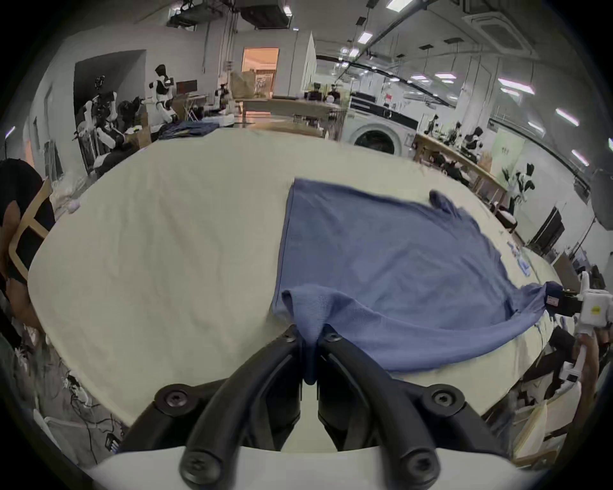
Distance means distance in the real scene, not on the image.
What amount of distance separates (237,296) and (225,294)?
15mm

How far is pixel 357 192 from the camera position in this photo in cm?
40.5

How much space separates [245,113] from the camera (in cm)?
129.0

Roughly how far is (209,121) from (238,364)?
3.990m

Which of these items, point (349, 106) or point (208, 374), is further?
point (349, 106)

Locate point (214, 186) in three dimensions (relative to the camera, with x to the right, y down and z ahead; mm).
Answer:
(-207, -133, 362)

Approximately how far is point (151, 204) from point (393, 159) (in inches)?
39.64

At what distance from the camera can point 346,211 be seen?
0.359 meters

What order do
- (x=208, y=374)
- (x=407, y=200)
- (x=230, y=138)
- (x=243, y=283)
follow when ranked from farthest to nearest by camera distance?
(x=230, y=138) → (x=407, y=200) → (x=243, y=283) → (x=208, y=374)

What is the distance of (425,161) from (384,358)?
16.556 ft

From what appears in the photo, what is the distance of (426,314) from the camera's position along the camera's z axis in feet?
0.739

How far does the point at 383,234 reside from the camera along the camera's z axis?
331 millimetres

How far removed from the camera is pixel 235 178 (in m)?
0.398

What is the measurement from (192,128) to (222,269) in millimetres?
857

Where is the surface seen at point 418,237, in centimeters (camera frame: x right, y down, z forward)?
(24.0, -1.7, 34.5)

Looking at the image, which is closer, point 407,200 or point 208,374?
point 208,374

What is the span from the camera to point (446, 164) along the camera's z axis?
3.231 m

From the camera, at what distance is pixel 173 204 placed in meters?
0.300

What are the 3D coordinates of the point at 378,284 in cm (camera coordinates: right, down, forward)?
(10.6, 5.8, 25.1)

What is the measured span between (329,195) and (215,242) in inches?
9.79

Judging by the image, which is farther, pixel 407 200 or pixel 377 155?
pixel 377 155

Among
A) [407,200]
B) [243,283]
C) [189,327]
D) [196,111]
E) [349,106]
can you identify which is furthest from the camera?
[196,111]

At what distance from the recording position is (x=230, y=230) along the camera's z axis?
281 millimetres
